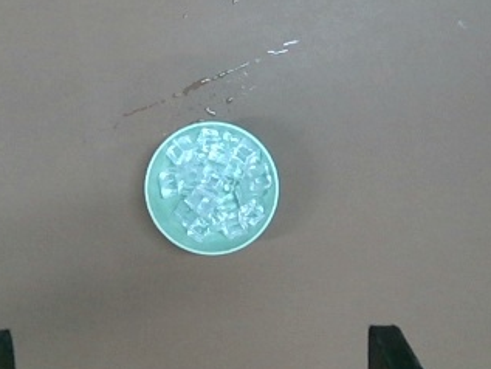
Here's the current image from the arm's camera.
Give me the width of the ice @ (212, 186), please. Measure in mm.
114 mm.
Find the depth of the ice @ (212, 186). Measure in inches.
24.3 in.
